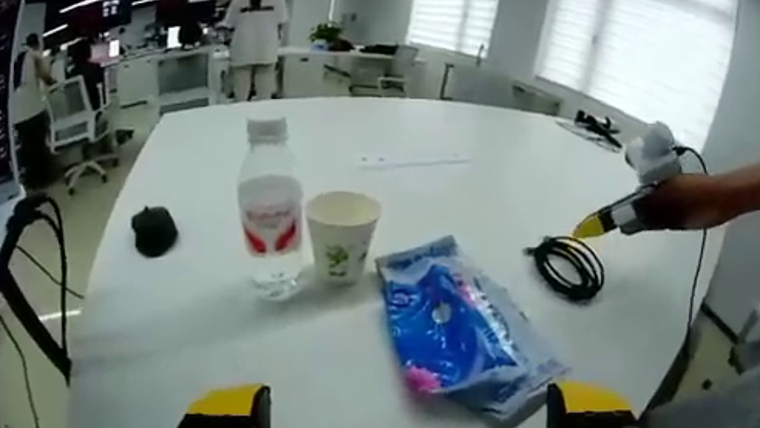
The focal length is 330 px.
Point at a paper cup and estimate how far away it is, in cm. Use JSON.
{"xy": [343, 217], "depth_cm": 31.4}
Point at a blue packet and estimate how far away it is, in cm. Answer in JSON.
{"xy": [467, 346], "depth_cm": 26.5}
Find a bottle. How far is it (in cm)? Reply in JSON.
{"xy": [271, 193], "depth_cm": 24.1}
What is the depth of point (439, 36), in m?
3.791
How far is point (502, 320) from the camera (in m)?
0.323
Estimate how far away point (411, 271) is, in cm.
34.7
